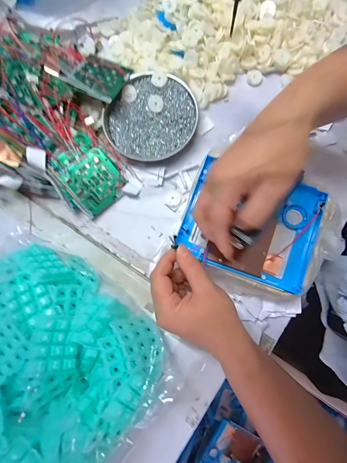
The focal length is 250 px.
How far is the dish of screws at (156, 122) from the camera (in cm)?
36.7
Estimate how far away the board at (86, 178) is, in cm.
34.9
